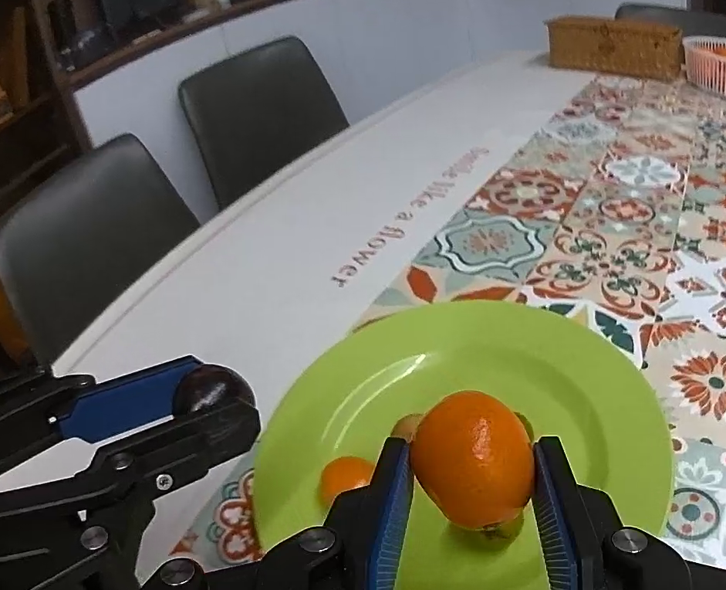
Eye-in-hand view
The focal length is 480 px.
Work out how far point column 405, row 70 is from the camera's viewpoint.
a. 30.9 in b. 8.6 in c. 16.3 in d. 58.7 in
d. 58.7 in
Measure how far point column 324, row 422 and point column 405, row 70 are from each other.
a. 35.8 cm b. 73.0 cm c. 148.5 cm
c. 148.5 cm
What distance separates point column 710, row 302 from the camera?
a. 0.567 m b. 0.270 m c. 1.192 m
b. 0.270 m
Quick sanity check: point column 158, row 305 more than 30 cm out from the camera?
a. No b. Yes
b. Yes
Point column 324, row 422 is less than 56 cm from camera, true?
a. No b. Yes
b. Yes
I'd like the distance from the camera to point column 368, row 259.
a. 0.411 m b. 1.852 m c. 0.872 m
a. 0.411 m
